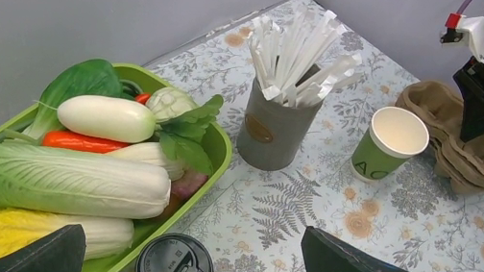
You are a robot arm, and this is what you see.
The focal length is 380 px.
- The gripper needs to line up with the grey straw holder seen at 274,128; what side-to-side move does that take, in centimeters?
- 11.1 cm right
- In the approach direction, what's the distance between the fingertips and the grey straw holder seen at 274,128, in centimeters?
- 33.6 cm
